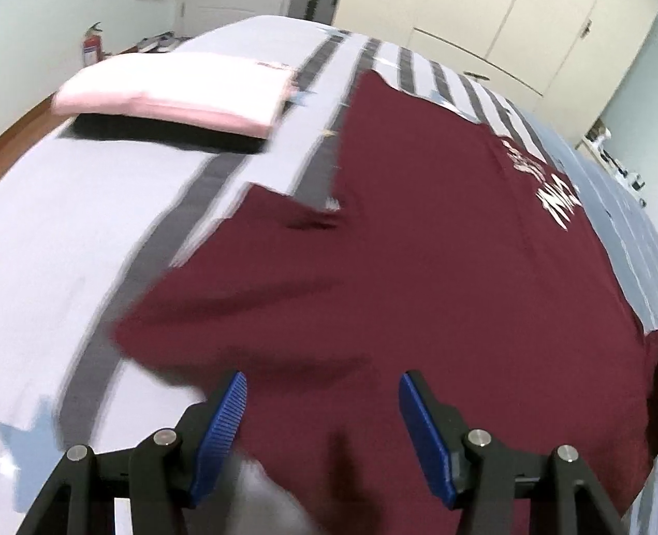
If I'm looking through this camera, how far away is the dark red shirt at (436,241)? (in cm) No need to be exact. Close to 31 cm.
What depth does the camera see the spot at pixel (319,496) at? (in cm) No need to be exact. It's roughly 16 cm from the lens.
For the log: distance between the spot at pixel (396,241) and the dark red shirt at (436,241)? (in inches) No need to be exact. Somewhere around 2 in.
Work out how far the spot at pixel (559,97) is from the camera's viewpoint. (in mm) Maybe 1040 mm.
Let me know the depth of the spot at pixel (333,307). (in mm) The camera is 233 mm from the spot at pixel (333,307).
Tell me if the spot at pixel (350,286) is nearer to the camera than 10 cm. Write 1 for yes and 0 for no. 0
